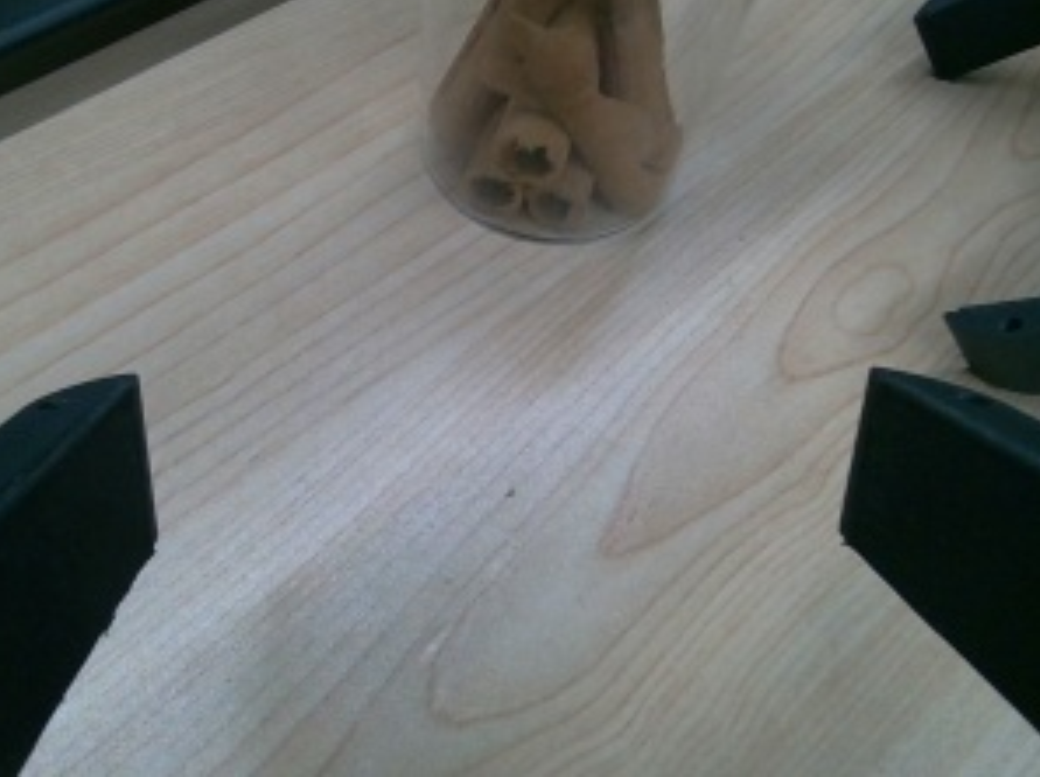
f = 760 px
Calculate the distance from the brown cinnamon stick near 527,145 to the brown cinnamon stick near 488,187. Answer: 1.6 cm.
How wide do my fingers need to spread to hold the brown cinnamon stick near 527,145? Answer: 1.5 cm.
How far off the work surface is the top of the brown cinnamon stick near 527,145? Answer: 3.1 cm.
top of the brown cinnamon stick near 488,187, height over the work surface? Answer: 2.2 cm.
